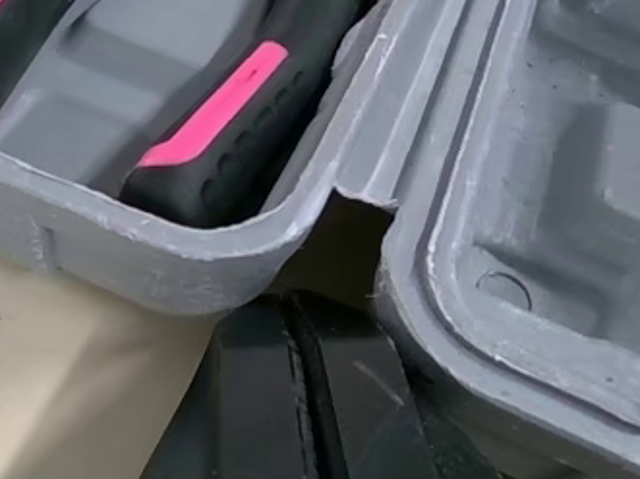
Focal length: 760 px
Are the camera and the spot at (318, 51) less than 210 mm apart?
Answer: yes
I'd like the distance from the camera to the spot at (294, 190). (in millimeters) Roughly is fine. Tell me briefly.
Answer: 82 mm from the camera.
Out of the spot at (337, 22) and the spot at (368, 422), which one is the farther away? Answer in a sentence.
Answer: The spot at (337, 22) is the farther one.
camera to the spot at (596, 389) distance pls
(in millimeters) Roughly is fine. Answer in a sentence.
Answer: Its depth is about 76 mm.
